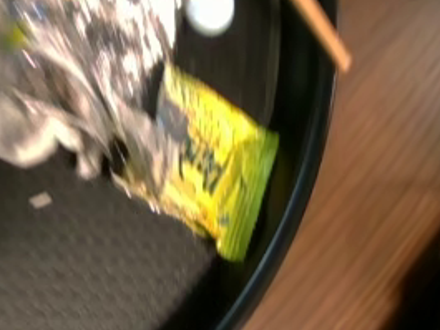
Query: Is the round black tray @ [75, 302] nearer the camera than pixel [306, 10], or is it the reverse?
A: the round black tray @ [75, 302]
B: pixel [306, 10]
Result: A
Query: Guess how far pixel [39, 5] is from the lens.
A: 9.6 cm
B: 20.7 cm
C: 14.1 cm
D: 6.5 cm
Result: C
Query: Give the range difference of pixel [434, 73] relative to pixel [313, 79].
A: 7.1 cm
B: 3.3 cm
C: 4.9 cm
Result: A
